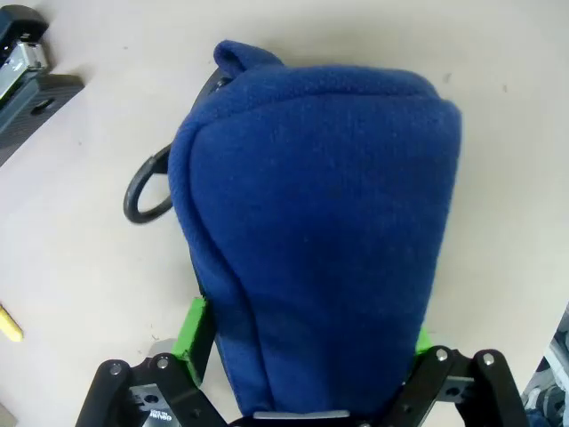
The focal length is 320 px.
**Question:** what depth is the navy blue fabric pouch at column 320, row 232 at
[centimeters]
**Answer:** Around 7.9 centimeters.

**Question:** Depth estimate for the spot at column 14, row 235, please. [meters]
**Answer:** It's 0.158 meters away.

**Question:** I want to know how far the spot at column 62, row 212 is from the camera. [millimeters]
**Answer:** Somewhere near 150 millimeters.

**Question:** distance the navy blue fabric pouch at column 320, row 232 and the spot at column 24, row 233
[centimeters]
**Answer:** roughly 19.4 centimeters

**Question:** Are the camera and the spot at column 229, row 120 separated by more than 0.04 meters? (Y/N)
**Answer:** Y

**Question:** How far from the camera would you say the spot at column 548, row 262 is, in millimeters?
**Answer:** Approximately 156 millimeters.

